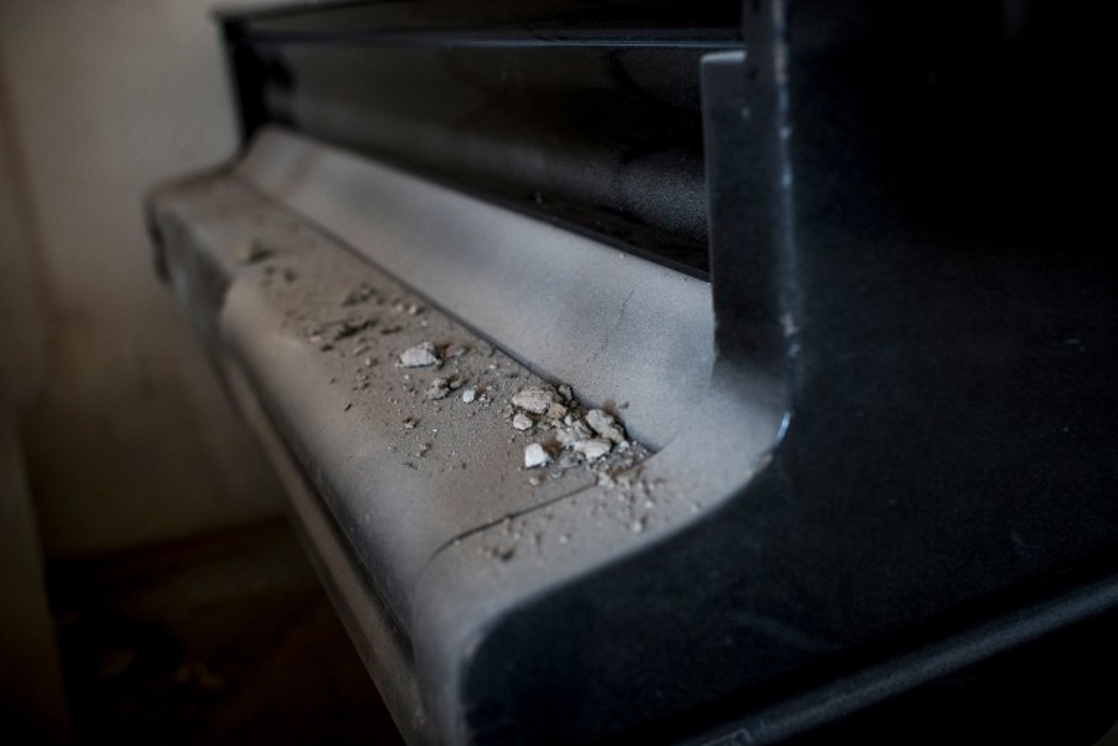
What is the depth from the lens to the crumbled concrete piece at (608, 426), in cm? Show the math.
Edge pixels: (587, 410), (626, 442)
Real span across the view ~ 4.2 cm
Span in the image = sqrt((626 - 587)**2 + (442 - 410)**2) = 50 px
Focal length ~ 940 px
Depth = focal length * real span / span in the image = 940 * 4.2 / 50 = 79.0 cm
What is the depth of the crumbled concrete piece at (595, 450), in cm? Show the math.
Edge pixels: (574, 451), (611, 443)
Real span across the view ~ 3.1 cm
Span in the image = sqrt((611 - 574)**2 + (451 - 443)**2) = 38 px
Depth = focal length * real span / span in the image = 940 * 3.1 / 38 = 76.7 cm
